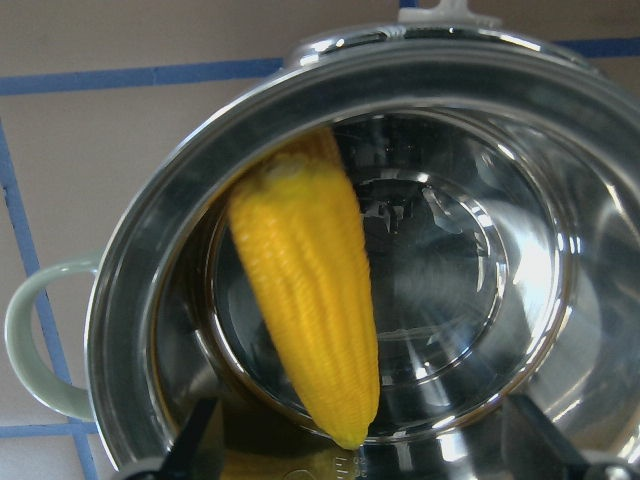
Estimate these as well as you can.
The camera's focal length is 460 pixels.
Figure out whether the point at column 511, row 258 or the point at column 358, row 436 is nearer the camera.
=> I'd say the point at column 358, row 436.
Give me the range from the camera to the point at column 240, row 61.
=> It's 10.1 inches away.
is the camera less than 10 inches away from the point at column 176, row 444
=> Yes
